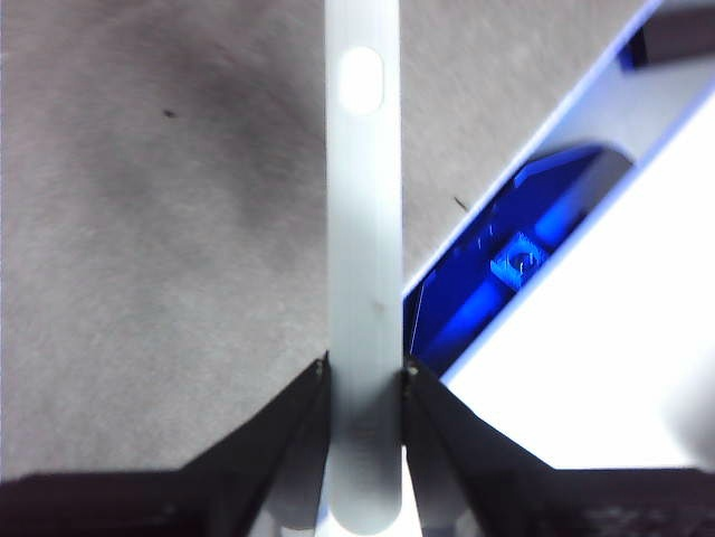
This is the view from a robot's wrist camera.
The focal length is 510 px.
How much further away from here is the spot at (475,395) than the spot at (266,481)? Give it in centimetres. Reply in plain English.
From the viewpoint, the spot at (475,395) is farther than the spot at (266,481) by approximately 19.0 centimeters.

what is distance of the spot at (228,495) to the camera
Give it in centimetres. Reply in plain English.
Measured from the camera, the spot at (228,495) is 6.1 centimeters away.

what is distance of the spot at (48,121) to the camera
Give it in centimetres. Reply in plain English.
Judging by eye, the spot at (48,121) is 26.9 centimeters from the camera.

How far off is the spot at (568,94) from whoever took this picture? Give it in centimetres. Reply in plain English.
The camera is separated from the spot at (568,94) by 25.8 centimeters.

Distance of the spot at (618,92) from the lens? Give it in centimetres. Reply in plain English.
The z-distance from the camera to the spot at (618,92) is 99.0 centimeters.

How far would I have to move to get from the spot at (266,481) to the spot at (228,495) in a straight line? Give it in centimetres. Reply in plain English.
The distance from the spot at (266,481) to the spot at (228,495) is 1.6 centimeters.

